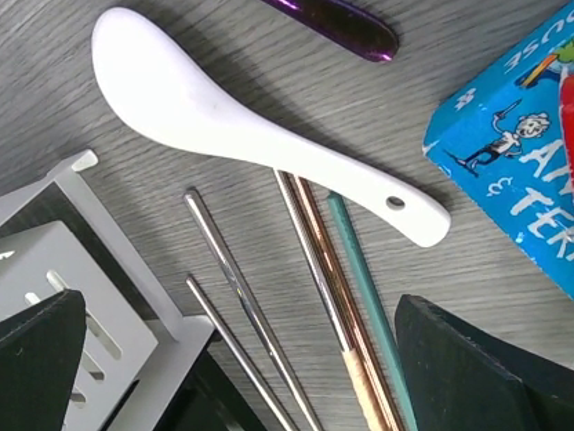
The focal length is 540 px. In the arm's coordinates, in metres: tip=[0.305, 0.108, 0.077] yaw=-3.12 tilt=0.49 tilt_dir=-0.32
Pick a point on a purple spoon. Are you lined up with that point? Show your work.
Purple spoon: at (323, 13)
Where the gripper would land: (318, 185)
Offset right in the picture ~ -0.003 m
Offset up in the picture ~ 0.060 m
Picture right, in the arm's axes = (cos(yaw), sin(yaw)) = (cos(-3.12), sin(-3.12)) = (-1.000, -0.022)
Picture up, in the arm's axes = (-sin(yaw), cos(yaw)) = (0.022, -1.000)
Move = offset right * picture right + offset up * picture up = -0.003 * (-1.000, -0.022) + 0.060 * (0.022, -1.000) = (0.004, -0.060) m
Target = tip + move = (0.305, 0.108) + (0.004, -0.060) = (0.309, 0.048) m
Distance to move = sqrt(0.004**2 + (-0.060)**2) = 0.060 m
Lined up (within 0.02 m)? 0.060 >= 0.02, so no
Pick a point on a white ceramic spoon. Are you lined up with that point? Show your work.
White ceramic spoon: at (157, 91)
Where the gripper would land: (318, 185)
Offset right in the picture ~ -0.051 m
Offset up in the picture ~ 0.033 m
Picture right, in the arm's axes = (cos(yaw), sin(yaw)) = (cos(-3.12), sin(-3.12)) = (-1.000, -0.022)
Picture up, in the arm's axes = (-sin(yaw), cos(yaw)) = (0.022, -1.000)
Move = offset right * picture right + offset up * picture up = -0.051 * (-1.000, -0.022) + 0.033 * (0.022, -1.000) = (0.052, -0.032) m
Target = tip + move = (0.305, 0.108) + (0.052, -0.032) = (0.357, 0.076) m
Distance to move = sqrt(0.052**2 + (-0.032)**2) = 0.061 m
Lined up (within 0.02 m)? 0.061 >= 0.02, so no
